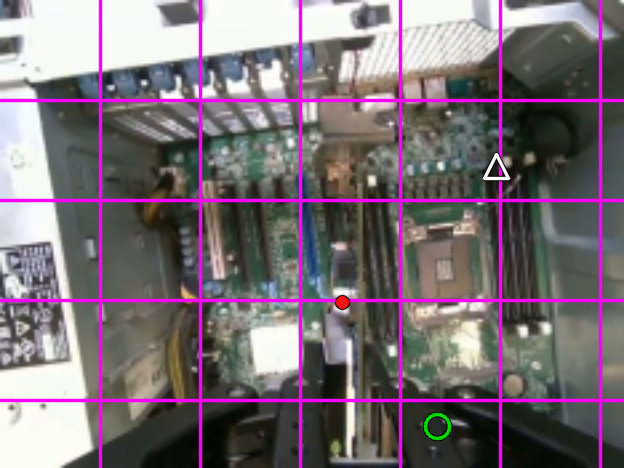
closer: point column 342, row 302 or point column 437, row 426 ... point column 437, row 426
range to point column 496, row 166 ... 331mm
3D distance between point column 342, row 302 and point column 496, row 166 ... 254mm
